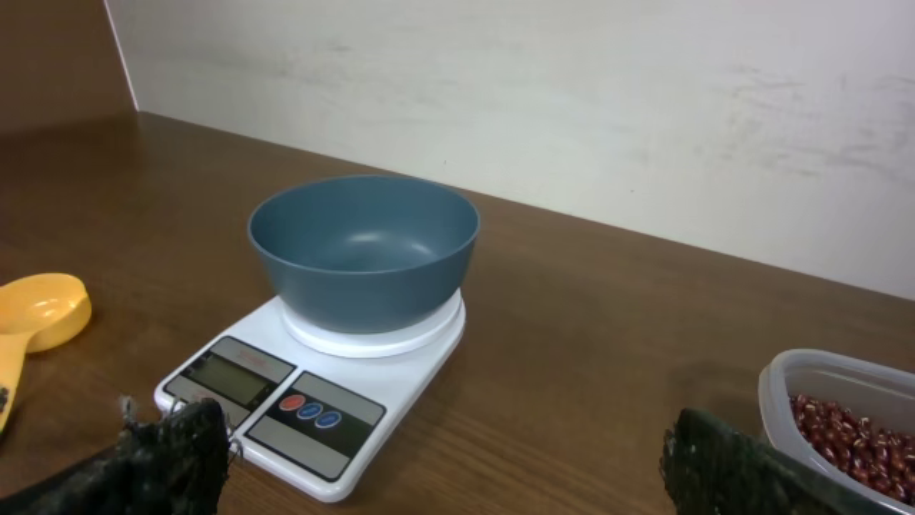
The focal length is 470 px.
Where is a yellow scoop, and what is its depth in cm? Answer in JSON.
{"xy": [46, 308], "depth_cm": 36.1}
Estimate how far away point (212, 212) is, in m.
0.566
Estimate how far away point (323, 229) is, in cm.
40.8
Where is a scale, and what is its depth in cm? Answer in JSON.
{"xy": [316, 388], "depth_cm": 30.4}
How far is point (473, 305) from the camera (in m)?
0.435
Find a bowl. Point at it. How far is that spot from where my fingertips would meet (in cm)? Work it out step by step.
Where the fingertips would meet: at (452, 427), depth ≈ 9.5 cm
Bowl: at (363, 238), depth ≈ 42.4 cm
Ahead = object depth - fingertip depth = 42.4 - 9.5 = 32.9 cm
Right of the fingertips ≈ -8.1 cm
Down from the fingertips ≈ -5.2 cm
Straight-line distance = √(ahead² + right² + down²) = √(32.9² + (-8.1)² + (-5.2)²) = 34.3 cm
